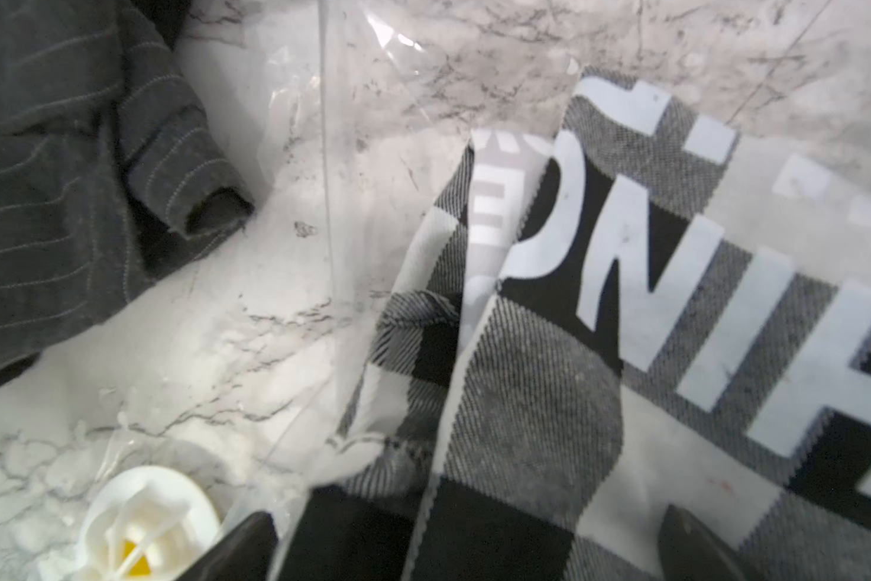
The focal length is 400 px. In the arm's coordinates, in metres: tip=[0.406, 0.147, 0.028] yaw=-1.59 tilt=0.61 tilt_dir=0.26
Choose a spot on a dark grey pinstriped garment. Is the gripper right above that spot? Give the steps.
Dark grey pinstriped garment: pixel (28, 152)
Where the gripper would land: (487, 509)
Error right in the picture ≈ -0.137 m
Error up in the picture ≈ 0.098 m
Picture right, in the arm's axes = (cos(yaw), sin(yaw)) = (cos(-1.59), sin(-1.59)) = (-0.019, -1.000)
Picture up, in the arm's axes = (-sin(yaw), cos(yaw)) = (1.000, -0.019)
Move = error right * picture right + error up * picture up = -0.137 * (-0.019, -1.000) + 0.098 * (1.000, -0.019) = (0.101, 0.135) m
Target = tip + move = (0.406, 0.147) + (0.101, 0.135) = (0.507, 0.282) m
Length of the move = sqrt(0.101^2 + 0.135^2) = 0.169 m
Lined up (within 0.02 m)? 0.169 >= 0.02, so no
